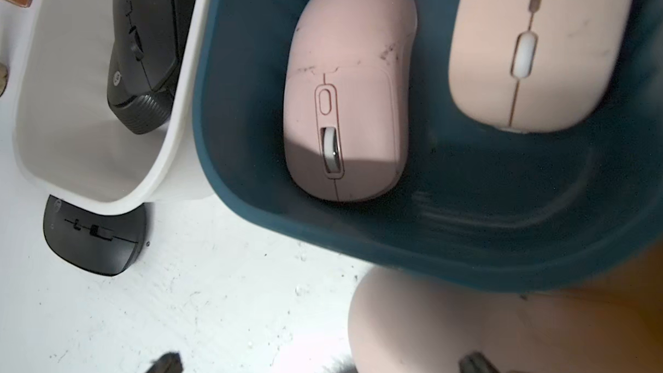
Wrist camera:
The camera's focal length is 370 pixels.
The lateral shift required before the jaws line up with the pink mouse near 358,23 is 0.6 inches right.
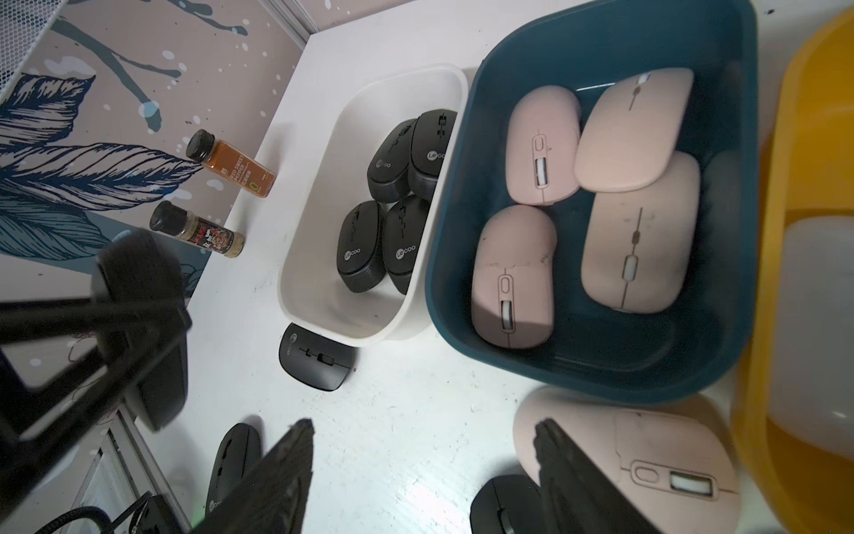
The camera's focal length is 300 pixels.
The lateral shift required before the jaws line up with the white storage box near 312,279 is 4.8 inches left.
